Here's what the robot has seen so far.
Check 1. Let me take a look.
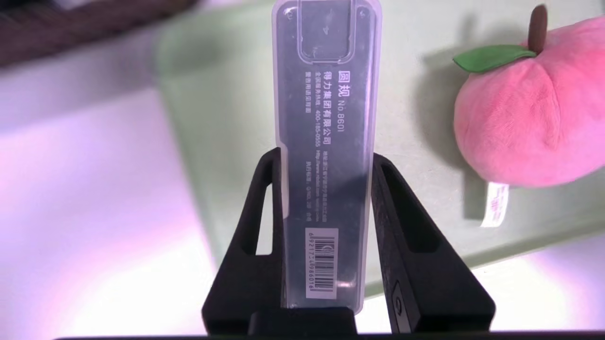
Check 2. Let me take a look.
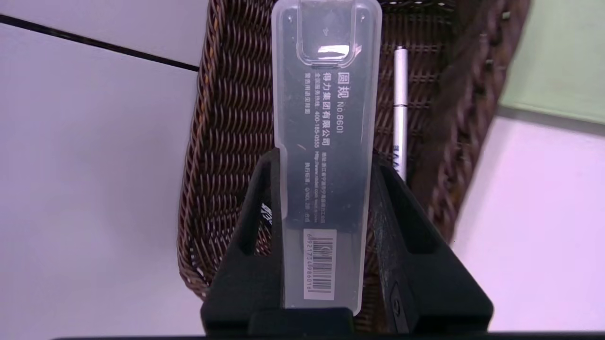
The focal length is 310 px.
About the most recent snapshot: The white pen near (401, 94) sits 245mm from the camera.
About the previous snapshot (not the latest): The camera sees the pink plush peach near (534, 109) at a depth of 187mm.
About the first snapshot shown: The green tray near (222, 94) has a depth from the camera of 260mm.
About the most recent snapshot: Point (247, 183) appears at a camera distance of 296mm.
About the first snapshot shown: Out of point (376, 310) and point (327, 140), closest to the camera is point (327, 140).
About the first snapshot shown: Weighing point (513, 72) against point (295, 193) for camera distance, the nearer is point (295, 193).
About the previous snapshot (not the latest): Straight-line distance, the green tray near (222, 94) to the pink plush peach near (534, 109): 226mm.
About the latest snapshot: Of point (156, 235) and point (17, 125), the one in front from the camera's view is point (17, 125).
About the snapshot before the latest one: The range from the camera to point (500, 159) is 208mm.
